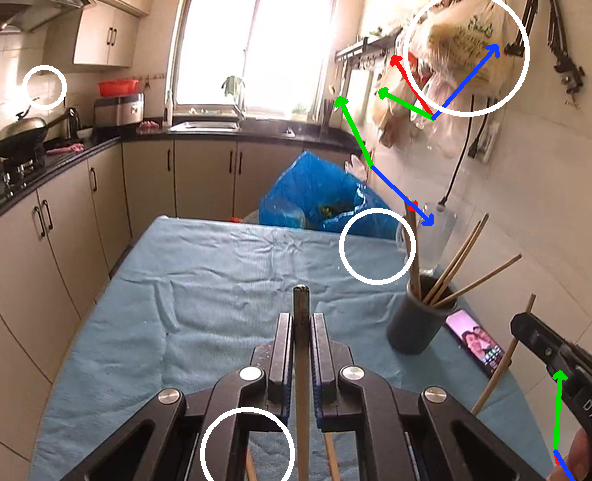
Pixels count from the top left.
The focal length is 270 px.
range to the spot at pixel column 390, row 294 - 47.9cm.
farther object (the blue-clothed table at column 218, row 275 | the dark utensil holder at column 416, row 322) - The blue-clothed table.
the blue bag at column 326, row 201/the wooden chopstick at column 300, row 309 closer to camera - The wooden chopstick.
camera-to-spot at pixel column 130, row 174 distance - 136.7cm.
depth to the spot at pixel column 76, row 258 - 94.5cm.
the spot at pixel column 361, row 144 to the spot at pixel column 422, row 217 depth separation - 93.6cm.
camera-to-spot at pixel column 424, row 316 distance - 31.9cm.
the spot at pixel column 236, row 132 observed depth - 139.1cm.
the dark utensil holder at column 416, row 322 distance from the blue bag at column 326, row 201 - 63.0cm.
